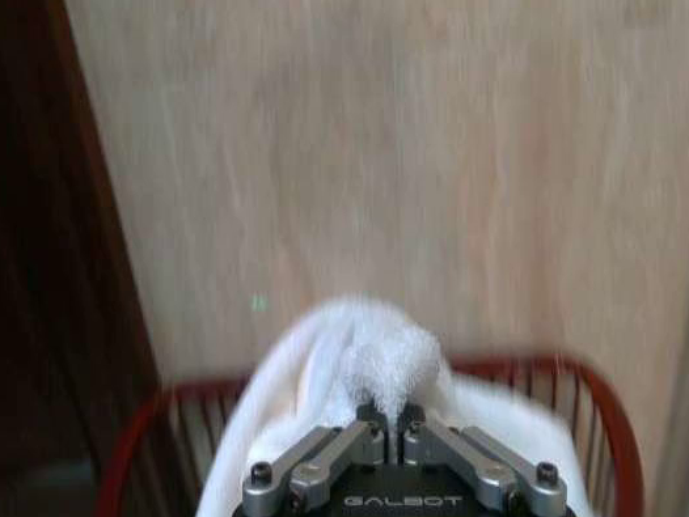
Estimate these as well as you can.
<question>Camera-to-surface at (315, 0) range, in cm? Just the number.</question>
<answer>32.2</answer>
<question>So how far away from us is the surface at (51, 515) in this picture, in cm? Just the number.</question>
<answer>63.4</answer>
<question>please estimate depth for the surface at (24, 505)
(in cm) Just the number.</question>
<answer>63.2</answer>
